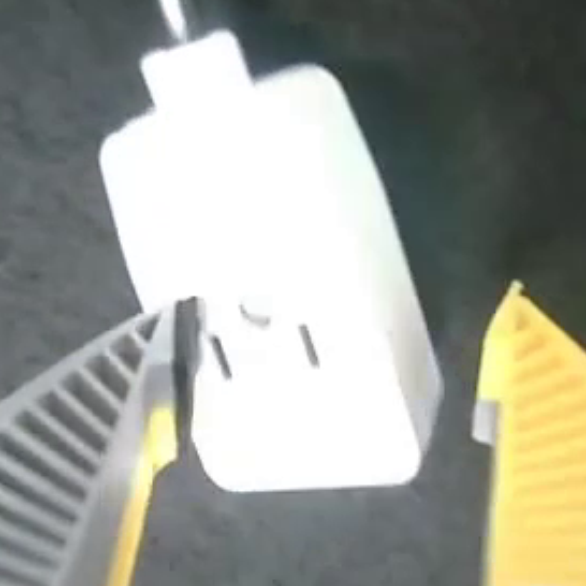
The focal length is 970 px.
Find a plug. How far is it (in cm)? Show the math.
Pixel: (247, 202)
Endpoints: (193, 42), (341, 486)
Apparent span = sqrt((341 - 193)^2 + (486 - 42)^2) = 468 px
Real span: about 6.2 cm
Distance = focal length * real span / apparent span = 970 * 6.2 / 468 = 12.9 cm
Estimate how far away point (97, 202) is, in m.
0.133
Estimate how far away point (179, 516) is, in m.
0.150
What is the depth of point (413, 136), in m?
0.130
